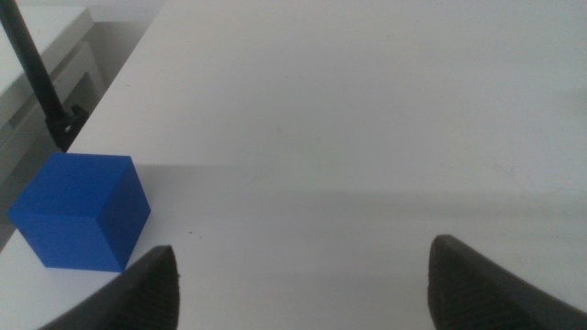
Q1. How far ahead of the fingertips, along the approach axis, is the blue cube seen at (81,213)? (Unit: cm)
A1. about 8.9 centimeters

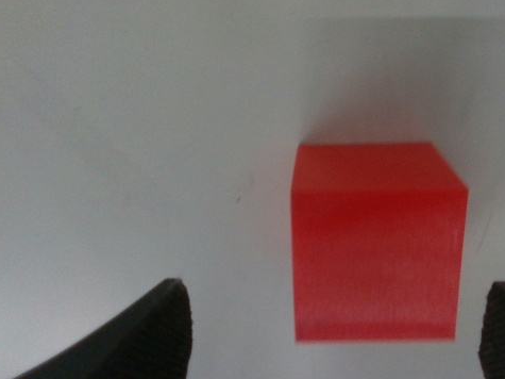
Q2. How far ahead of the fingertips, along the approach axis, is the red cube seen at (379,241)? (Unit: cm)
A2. about 1.6 centimeters

